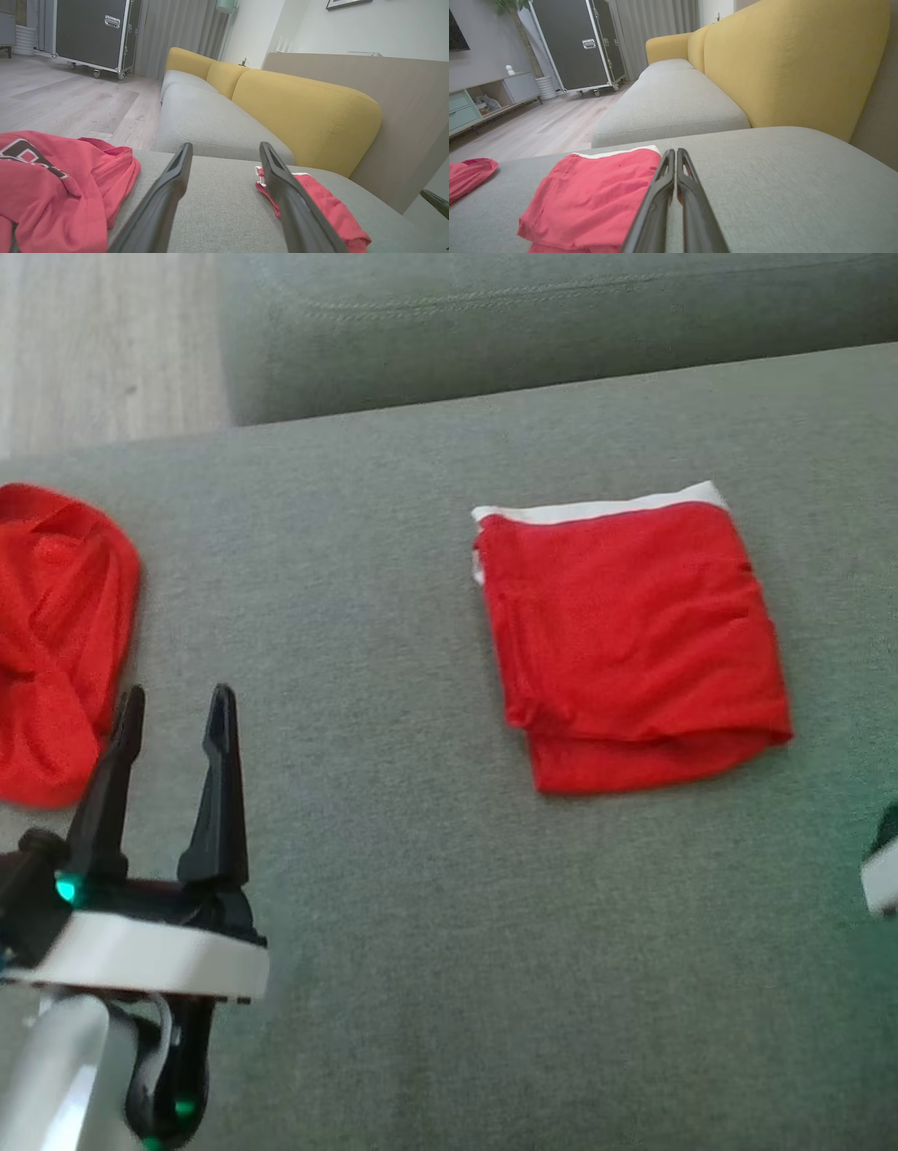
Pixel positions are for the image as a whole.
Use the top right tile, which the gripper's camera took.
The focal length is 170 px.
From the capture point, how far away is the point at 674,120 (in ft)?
1.874

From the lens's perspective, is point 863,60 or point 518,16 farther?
point 518,16

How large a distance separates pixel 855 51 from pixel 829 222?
482mm

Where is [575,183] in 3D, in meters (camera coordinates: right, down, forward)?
(-0.129, 0.056, 0.226)

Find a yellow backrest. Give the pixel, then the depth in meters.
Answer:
(785, 62), 0.442 meters

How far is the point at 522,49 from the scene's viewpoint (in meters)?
2.644

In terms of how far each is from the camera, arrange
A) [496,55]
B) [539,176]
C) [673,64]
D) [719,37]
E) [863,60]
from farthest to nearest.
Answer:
1. [496,55]
2. [673,64]
3. [719,37]
4. [863,60]
5. [539,176]

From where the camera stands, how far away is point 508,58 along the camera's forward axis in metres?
2.398

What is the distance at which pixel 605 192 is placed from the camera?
0.204 metres

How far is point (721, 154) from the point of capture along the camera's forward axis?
311 millimetres

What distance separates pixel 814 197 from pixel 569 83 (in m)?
2.888

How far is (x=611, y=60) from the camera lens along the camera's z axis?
255.7cm

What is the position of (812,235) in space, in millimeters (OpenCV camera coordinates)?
(143, 97, 173)

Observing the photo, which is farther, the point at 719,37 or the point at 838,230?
the point at 719,37

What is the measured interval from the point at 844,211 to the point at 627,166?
272 mm

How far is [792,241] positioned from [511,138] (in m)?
2.157

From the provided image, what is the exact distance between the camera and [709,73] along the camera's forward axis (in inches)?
49.67

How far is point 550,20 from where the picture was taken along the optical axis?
203.7 centimetres
